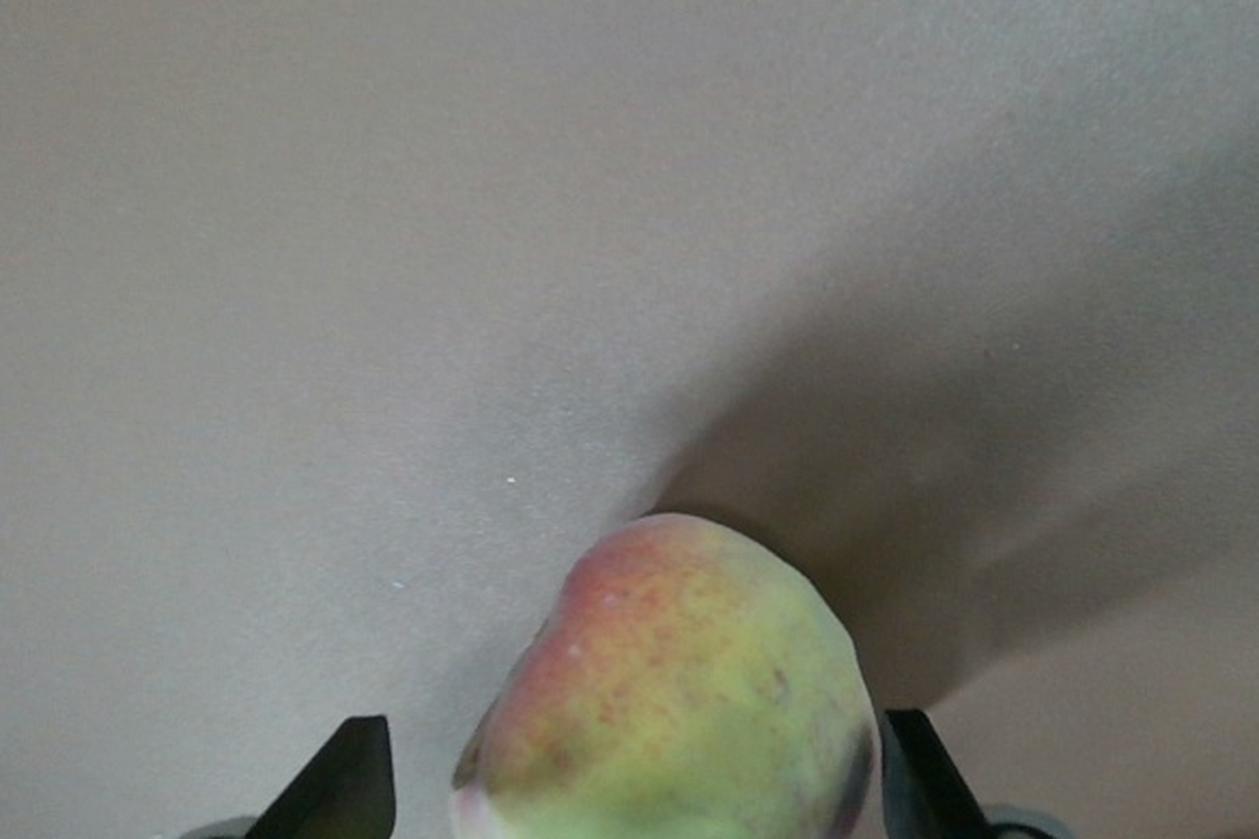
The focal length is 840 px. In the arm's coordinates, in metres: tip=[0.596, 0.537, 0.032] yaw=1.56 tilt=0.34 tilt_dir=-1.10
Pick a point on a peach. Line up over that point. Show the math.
Peach: pixel (661, 777)
Spot straight below the gripper: (639, 728)
Error right in the picture ≈ 0.017 m
Error up in the picture ≈ 0.018 m (as if seen from straight overhead; perspective puts the point's pixel below the landing spot)
Picture right, in the arm's axes = (cos(yaw), sin(yaw)) = (cos(1.56), sin(1.56)) = (0.011, 1.000)
Picture up, in the arm's axes = (-sin(yaw), cos(yaw)) = (-1.000, 0.011)
Move = error right * picture right + error up * picture up = 0.017 * (0.011, 1.000) + 0.018 * (-1.000, 0.011) = (-0.018, 0.017) m
Target = tip + move = (0.596, 0.537) + (-0.018, 0.017) = (0.578, 0.554) m
Length of the move = sqrt((-0.018)^2 + 0.017^2) = 0.025 m
Lined up already (within 0.02 m)? 0.025 >= 0.02, so no
